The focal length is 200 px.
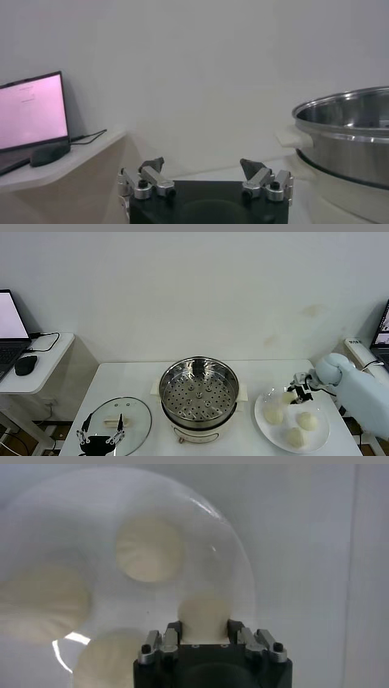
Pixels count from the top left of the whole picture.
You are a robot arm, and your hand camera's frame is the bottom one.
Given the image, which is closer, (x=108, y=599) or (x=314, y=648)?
(x=108, y=599)

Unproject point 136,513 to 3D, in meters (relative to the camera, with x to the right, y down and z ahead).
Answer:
(-0.071, -0.081, 0.242)

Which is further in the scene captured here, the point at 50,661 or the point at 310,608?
the point at 310,608

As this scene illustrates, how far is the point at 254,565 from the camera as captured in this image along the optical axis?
0.989 feet

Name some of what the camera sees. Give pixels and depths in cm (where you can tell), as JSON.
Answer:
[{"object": "baozi", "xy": [203, 612]}, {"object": "plate", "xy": [233, 555], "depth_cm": 26.8}]

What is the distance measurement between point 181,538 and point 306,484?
0.233 metres

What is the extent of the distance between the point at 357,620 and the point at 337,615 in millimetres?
37

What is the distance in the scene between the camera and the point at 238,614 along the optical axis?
27.9 centimetres

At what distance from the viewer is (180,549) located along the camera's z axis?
26.3cm

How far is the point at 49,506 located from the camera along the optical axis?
209 millimetres

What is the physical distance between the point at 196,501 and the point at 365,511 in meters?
0.315

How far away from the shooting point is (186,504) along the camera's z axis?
0.820 ft

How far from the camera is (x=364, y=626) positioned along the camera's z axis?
1.170 feet

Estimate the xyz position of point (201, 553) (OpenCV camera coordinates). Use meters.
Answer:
(0.007, -0.034, 0.268)

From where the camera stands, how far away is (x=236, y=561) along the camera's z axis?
0.883ft

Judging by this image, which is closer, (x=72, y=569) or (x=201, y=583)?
(x=72, y=569)

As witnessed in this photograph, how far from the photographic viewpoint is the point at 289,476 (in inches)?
12.44

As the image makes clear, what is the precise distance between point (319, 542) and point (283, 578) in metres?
0.096
